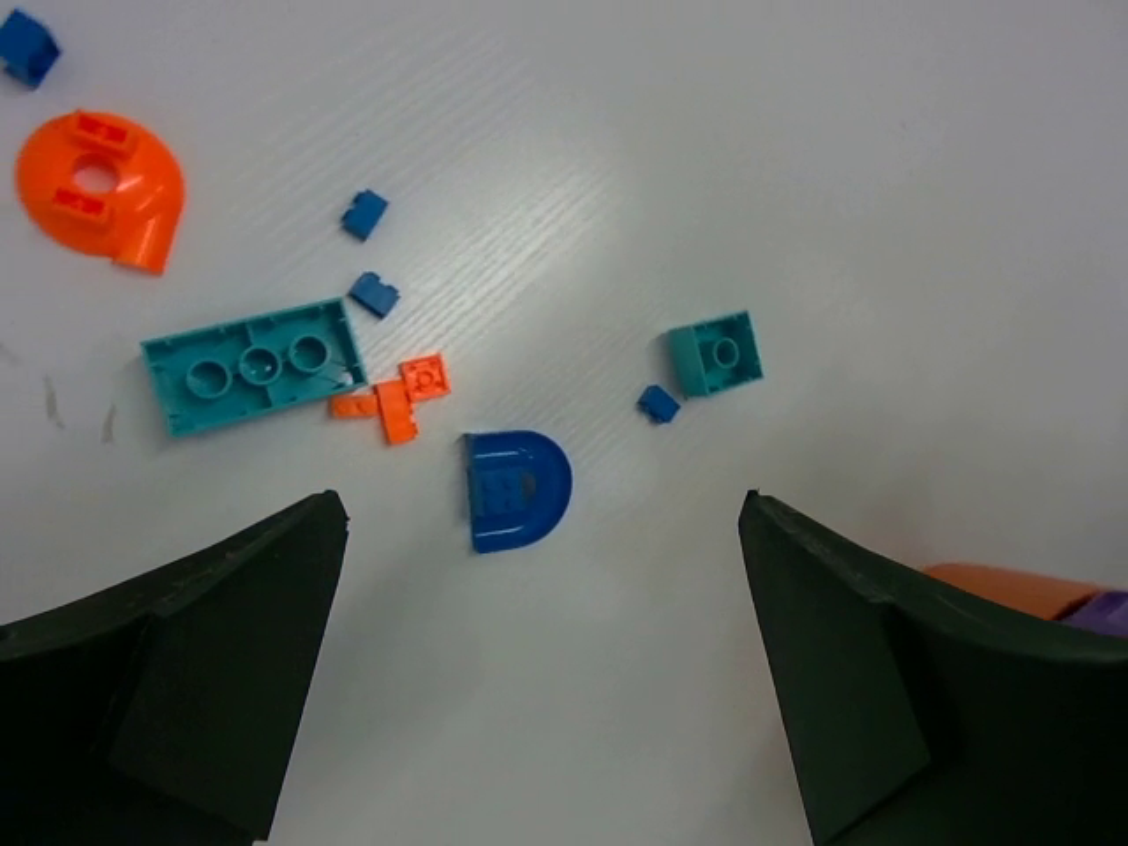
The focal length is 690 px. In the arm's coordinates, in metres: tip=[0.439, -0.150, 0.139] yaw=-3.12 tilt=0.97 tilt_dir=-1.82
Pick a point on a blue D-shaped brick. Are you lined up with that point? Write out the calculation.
Blue D-shaped brick: at (517, 490)
Where the gripper would land, going straight down: (432, 486)
Gap right in the image ≈ 0.030 m
Gap up in the image ≈ -0.002 m
Image right, in the arm's axes = (cos(yaw), sin(yaw)) = (cos(-3.12), sin(-3.12)) = (-1.000, -0.022)
Image up, in the arm's axes = (-sin(yaw), cos(yaw)) = (0.022, -1.000)
Move = gap right * image right + gap up * image up = 0.030 * (-1.000, -0.022) + (-0.002) * (0.022, -1.000) = (-0.030, 0.001) m
New position = tip + move = (0.439, -0.150) + (-0.030, 0.001) = (0.409, -0.149) m
Length of the move = sqrt((-0.030)^2 + 0.001^2) = 0.030 m
Lined up (within 0.02 m)? 0.030 >= 0.02, so no
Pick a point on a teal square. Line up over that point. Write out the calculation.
Teal square: at (714, 353)
Where the gripper would land, going straight down: (432, 486)
Gap right in the image ≈ 0.118 m
Gap up in the image ≈ 0.054 m
Image right, in the arm's axes = (cos(yaw), sin(yaw)) = (cos(-3.12), sin(-3.12)) = (-1.000, -0.022)
Image up, in the arm's axes = (-sin(yaw), cos(yaw)) = (0.022, -1.000)
Move = gap right * image right + gap up * image up = 0.118 * (-1.000, -0.022) + 0.054 * (0.022, -1.000) = (-0.117, -0.057) m
New position = tip + move = (0.439, -0.150) + (-0.117, -0.057) = (0.322, -0.207) m
Length of the move = sqrt((-0.117)^2 + (-0.057)^2) = 0.130 m
Lined up already (within 0.02 m)? 0.130 >= 0.02, so no
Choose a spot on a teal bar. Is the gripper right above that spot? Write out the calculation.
Teal bar: at (252, 369)
Where the gripper would land, going straight down: (432, 486)
Gap right in the image ≈ -0.064 m
Gap up in the image ≈ 0.042 m
Image right, in the arm's axes = (cos(yaw), sin(yaw)) = (cos(-3.12), sin(-3.12)) = (-1.000, -0.022)
Image up, in the arm's axes = (-sin(yaw), cos(yaw)) = (0.022, -1.000)
Move = gap right * image right + gap up * image up = -0.064 * (-1.000, -0.022) + 0.042 * (0.022, -1.000) = (0.065, -0.041) m
New position = tip + move = (0.439, -0.150) + (0.065, -0.041) = (0.504, -0.191) m
Length of the move = sqrt(0.065^2 + (-0.041)^2) = 0.077 m
Lined up (within 0.02 m)? 0.077 >= 0.02, so no
